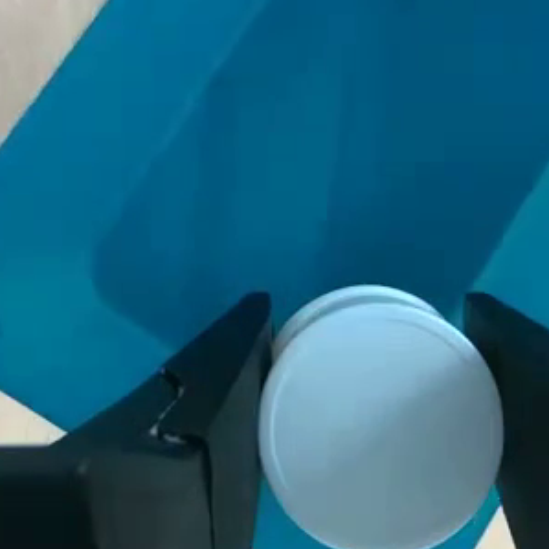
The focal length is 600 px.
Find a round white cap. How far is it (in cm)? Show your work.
Position in the image: (298, 421)
Edges: (259, 421), (502, 421)
Size in the image = 502 − 259 = 243 px
True size ≈ 3.3 cm
Depth = focal length × true size / size in the image = 600 × 3.3 / 243 = 8.1 cm
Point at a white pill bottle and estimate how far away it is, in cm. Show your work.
Position in the image: (379, 421)
Edges: (259, 421), (502, 421)
Size in the image = 502 − 259 = 243 px
True size ≈ 3.3 cm
Depth = focal length × true size / size in the image = 600 × 3.3 / 243 = 8.1 cm
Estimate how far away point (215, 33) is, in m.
0.188
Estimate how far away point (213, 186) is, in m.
0.187
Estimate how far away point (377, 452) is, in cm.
8.0
